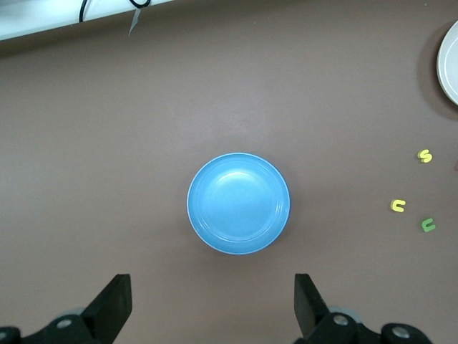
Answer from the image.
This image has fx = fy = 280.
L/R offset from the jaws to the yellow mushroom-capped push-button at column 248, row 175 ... yellow mushroom-capped push-button not visible
blue plate in view ... yes
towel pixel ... no towel in this image
